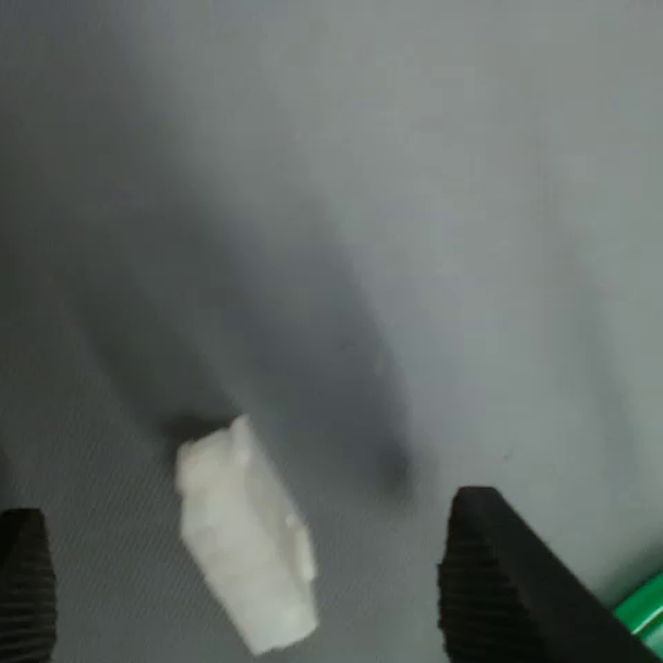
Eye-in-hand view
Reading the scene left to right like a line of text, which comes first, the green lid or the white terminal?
The white terminal.
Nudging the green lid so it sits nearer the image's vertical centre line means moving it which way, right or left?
Left.
